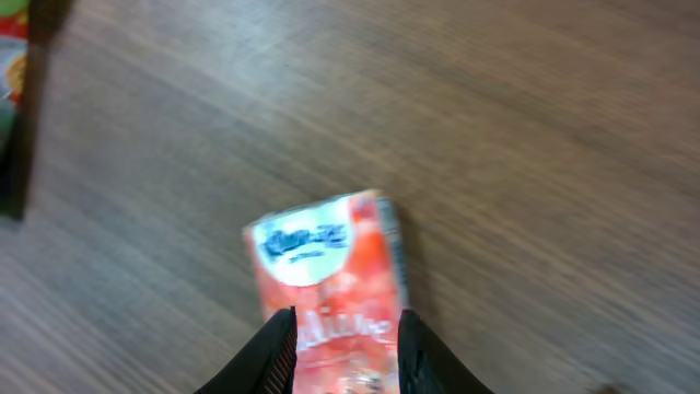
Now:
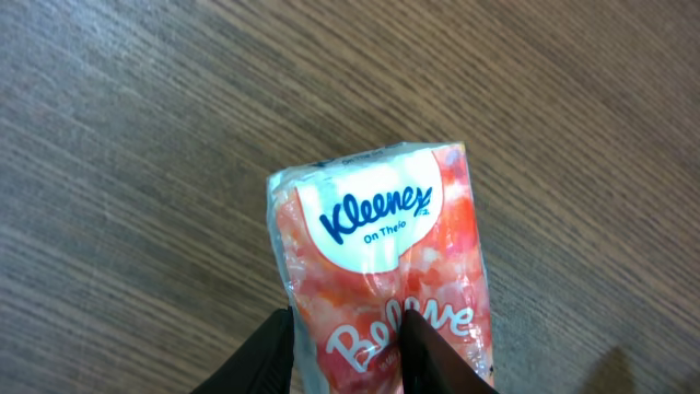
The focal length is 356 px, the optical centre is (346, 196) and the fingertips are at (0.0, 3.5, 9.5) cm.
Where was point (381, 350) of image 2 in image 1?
[309, 349]
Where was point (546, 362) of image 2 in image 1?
[518, 388]
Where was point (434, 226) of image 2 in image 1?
[348, 253]
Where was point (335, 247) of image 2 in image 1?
[270, 266]
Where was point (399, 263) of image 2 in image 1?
[321, 281]
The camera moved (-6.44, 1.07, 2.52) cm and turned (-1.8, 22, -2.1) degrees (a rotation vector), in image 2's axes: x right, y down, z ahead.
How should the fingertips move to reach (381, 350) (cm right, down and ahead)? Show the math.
Match in image 1: (309, 349)
Lens distortion: small
With the camera's turn undone = (309, 349) rotated by (1.8, -22, 2.1) degrees = (152, 350)
Parallax in x = 152 - 381 = -229 px
Pixels from centre = 152 - 346 = -194 px
Depth = (focal length * move right - pixels from centre * move ahead) / parallax = (356 * (-6.44) - (-194) * 2.52) / (-229) = (-2292.64 - (-488.88)) / (-229) = -1803.76 / (-229) = 7.9 cm
Right of the camera = (x - centre x) * depth / focal length = (381 - 346) * 7.9 / 356 = 0.8 cm
Down from the camera = (y - centre y) * depth / focal length = (350 - 196) * 7.9 / 356 = 3.4 cm
Offset = (right, down, depth) - fingertips = (0.8, 3.4, 7.9) - (0.0, 3.5, 9.5) = (0.8, -0.1, -1.6) cm
Would the fingertips close on that exact spot? yes
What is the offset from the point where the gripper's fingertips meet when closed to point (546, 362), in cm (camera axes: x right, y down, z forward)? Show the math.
Match in image 1: (518, 388)
Lens distortion: small
With the camera's turn undone = (518, 388) rotated by (1.8, -22, 2.1) degrees = (362, 360)
Parallax in x = 362 - 546 = -184 px
Pixels from centre = 362 - 346 = 16 px
Depth = (focal length * move right - pixels from centre * move ahead) / parallax = (356 * (-6.44) - 16 * 2.52) / (-184) = (-2292.64 - 40.32) / (-184) = -2332.96 / (-184) = 12.7 cm
Right of the camera = (x - centre x) * depth / focal length = (546 - 346) * 12.7 / 356 = 7.1 cm
Down from the camera = (y - centre y) * depth / focal length = (362 - 196) * 12.7 / 356 = 5.9 cm
Offset = (right, down, depth) - fingertips = (7.1, 5.9, 12.7) - (0.0, 3.5, 9.5) = (7.1, 2.4, 3.2) cm
Would the fingertips close on that exact spot? no
